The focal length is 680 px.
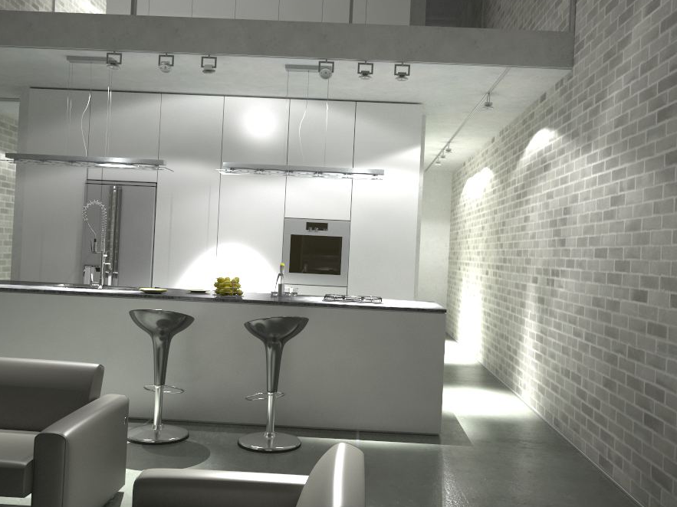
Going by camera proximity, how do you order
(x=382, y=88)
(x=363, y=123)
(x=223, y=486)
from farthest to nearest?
(x=363, y=123) > (x=382, y=88) > (x=223, y=486)

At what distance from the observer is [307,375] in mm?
5273

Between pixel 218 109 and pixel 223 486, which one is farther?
pixel 218 109

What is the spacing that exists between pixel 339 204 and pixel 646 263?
12.1 feet

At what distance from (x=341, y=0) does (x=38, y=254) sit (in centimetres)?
518

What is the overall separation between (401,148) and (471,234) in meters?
3.57

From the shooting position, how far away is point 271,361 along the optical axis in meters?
4.77

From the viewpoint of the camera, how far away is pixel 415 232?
7.15 m

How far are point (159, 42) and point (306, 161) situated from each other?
2039 millimetres

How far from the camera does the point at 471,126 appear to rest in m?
8.33

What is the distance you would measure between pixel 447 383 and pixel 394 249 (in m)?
1.63

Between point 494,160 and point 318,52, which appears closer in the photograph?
point 318,52

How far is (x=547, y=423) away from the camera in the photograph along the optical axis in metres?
5.83

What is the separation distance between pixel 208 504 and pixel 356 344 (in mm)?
2889

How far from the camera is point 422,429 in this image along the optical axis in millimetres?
5247

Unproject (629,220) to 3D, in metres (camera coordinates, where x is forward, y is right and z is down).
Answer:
(4.29, 1.84, -0.21)

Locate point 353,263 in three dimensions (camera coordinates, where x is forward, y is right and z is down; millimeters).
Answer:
(7162, 153, 109)

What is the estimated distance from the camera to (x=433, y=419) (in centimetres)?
525

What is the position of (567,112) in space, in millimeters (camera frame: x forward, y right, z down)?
(5701, 1927, -1183)

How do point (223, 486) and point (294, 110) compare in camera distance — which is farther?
point (294, 110)

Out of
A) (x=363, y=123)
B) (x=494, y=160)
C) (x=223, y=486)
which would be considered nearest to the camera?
(x=223, y=486)

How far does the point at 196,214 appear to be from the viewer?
7.21m

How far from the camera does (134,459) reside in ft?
14.2
